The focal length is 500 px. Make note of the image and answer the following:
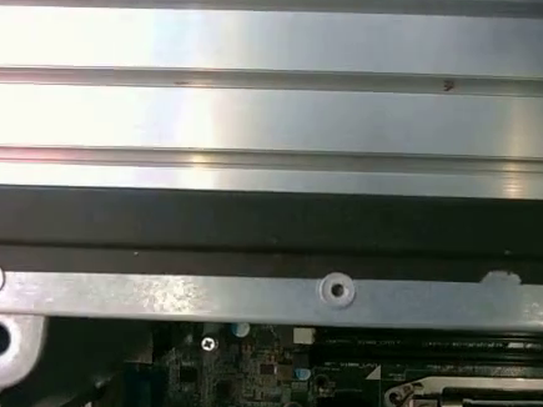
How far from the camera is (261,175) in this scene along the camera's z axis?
0.246m

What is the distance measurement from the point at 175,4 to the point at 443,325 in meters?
0.233

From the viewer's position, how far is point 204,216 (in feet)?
0.228

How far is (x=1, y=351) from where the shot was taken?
76 millimetres

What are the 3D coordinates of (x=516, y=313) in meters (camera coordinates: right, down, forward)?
(0.034, 0.015, 0.066)

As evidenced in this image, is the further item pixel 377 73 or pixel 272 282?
pixel 377 73

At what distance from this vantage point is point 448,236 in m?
0.067

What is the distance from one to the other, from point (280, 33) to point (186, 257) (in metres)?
0.203

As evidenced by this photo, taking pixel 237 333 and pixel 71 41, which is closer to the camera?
pixel 237 333

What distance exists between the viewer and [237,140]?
0.247 meters

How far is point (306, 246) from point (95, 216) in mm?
30

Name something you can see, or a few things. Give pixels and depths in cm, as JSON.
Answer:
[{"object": "metal wall", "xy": [338, 290], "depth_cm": 6.8}]

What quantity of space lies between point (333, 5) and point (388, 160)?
0.082 metres

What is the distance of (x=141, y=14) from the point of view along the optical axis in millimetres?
257

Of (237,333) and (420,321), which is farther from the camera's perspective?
(237,333)

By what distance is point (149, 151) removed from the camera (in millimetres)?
250

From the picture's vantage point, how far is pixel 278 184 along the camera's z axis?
0.801 ft

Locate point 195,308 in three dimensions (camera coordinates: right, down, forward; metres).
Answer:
(-0.011, 0.015, 0.070)
